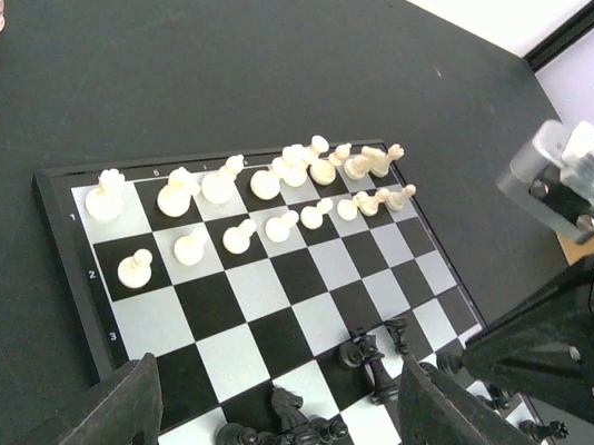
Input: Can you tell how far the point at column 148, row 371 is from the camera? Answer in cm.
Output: 9 centimeters.
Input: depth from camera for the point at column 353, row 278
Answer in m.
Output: 0.29 meters.
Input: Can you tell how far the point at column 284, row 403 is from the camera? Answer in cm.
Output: 22 centimeters.
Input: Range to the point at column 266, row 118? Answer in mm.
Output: 347 millimeters.
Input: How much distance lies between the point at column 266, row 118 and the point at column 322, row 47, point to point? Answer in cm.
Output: 14 centimeters.
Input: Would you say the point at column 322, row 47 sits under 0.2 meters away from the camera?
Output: No.
